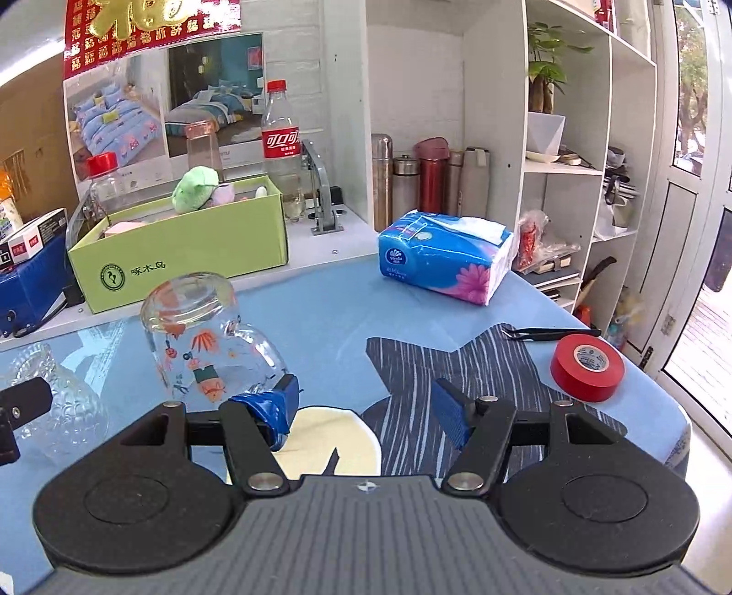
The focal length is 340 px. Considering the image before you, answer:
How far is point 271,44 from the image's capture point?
47.8 centimetres

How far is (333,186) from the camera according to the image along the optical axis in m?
0.624

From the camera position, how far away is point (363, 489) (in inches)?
2.14

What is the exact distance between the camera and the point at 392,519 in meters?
0.047

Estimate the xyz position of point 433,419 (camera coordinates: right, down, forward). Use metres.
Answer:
(0.045, 0.084, 0.224)

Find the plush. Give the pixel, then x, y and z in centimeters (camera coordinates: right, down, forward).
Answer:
(195,187), at (-20.2, -12.9, 34.6)

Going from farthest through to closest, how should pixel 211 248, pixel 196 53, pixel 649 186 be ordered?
1. pixel 649 186
2. pixel 196 53
3. pixel 211 248

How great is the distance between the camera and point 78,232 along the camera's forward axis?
36.9 cm

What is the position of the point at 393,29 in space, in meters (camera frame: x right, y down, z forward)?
(0.051, -0.553, 0.536)

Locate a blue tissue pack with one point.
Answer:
(444,261)

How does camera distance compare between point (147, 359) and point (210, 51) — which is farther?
point (210, 51)

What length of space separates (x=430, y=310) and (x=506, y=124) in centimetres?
47.8

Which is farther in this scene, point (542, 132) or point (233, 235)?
point (542, 132)

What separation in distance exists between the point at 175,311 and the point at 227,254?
0.647 ft

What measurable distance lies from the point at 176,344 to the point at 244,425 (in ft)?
0.421

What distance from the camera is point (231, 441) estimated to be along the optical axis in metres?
0.069

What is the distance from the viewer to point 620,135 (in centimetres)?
77.6

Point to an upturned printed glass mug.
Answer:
(206, 338)

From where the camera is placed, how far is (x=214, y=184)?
35.5 cm

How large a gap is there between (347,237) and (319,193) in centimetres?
7.7
